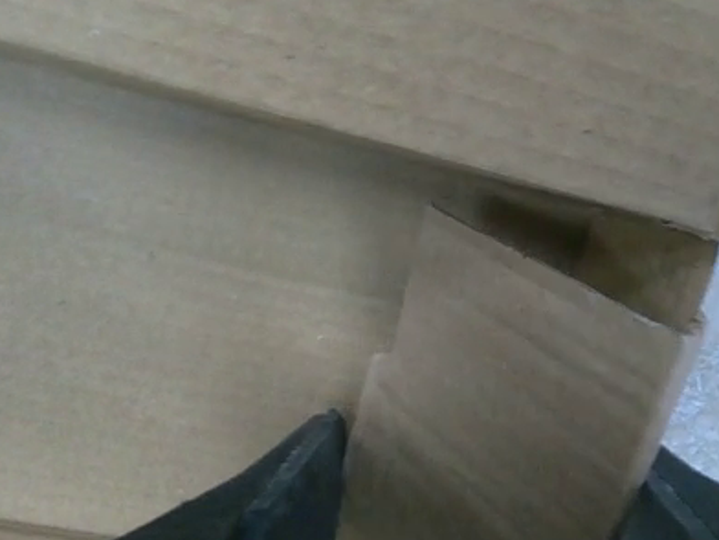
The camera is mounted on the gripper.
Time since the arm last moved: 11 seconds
Checking: how far is the point at [406, 67] from my camera right now? A rough figure will do.
about 8 centimeters

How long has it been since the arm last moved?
It has been 11 seconds since the arm last moved.

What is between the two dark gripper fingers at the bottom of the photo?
A brown cardboard flap is between the two dark fingers.

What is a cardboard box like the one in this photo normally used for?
It is normally used for packing, storing or shipping things.

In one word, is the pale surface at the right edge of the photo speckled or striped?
Speckled

